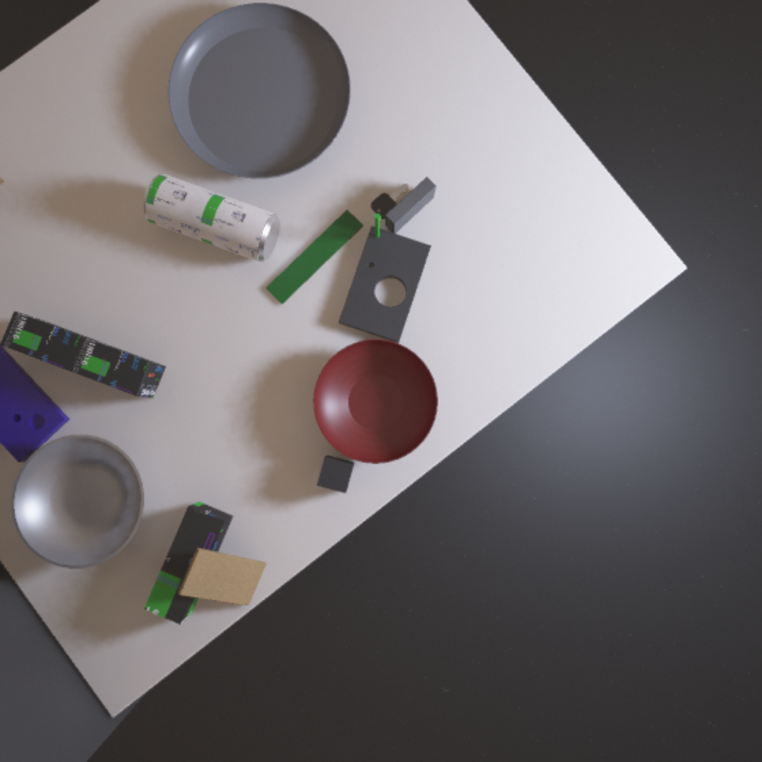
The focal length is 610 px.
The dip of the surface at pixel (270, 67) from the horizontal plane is 0°.
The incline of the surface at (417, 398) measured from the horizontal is 32°.
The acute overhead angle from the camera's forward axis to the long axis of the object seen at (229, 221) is 72°.
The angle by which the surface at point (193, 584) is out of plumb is 54°.
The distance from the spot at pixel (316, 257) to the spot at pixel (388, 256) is 3 inches.
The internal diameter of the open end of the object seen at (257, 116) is 8 inches.
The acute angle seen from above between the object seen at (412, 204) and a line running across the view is 44°.
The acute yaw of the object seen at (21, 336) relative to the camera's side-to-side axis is 20°.
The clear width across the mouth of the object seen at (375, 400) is 5 inches.
